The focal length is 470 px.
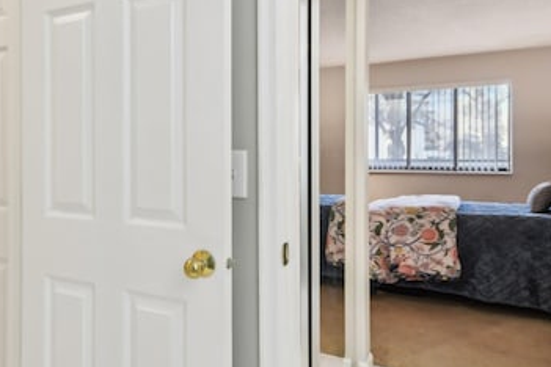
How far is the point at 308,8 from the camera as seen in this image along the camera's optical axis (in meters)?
1.79

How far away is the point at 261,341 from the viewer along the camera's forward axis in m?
1.23

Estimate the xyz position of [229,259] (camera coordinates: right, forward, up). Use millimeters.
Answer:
(-116, 1133, -180)

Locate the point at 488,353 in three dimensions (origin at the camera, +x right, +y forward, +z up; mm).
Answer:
(1196, 3006, -971)

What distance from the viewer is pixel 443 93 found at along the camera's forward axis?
21.8ft

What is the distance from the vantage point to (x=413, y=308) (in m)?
3.77

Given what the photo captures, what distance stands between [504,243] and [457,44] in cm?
308

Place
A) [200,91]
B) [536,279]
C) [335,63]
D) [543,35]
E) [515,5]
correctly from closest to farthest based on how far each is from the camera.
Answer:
[200,91], [335,63], [536,279], [515,5], [543,35]

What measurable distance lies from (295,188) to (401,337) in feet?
7.35

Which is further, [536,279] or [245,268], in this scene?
[536,279]

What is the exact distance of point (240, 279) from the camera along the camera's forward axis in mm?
1256

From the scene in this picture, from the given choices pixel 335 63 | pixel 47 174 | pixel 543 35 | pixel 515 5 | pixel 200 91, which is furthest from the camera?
pixel 543 35

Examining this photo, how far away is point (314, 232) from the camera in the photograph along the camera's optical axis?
6.26ft

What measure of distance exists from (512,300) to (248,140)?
3109 mm

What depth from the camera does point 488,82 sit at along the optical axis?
20.9 feet

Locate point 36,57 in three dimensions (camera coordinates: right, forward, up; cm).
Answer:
(-72, 130, 38)

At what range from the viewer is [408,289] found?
4101mm

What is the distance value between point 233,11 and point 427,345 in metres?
2.55

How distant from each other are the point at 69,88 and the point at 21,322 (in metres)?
0.77

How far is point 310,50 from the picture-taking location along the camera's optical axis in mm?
1821

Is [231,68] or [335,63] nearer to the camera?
[231,68]

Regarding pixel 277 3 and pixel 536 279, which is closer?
pixel 277 3

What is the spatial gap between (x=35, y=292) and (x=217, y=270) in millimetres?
655
